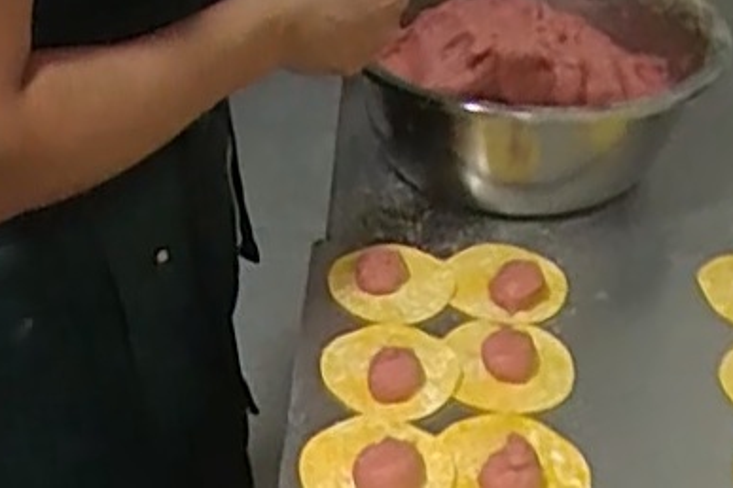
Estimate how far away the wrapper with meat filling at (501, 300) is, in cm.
73.3
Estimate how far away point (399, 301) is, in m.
0.727
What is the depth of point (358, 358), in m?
0.667
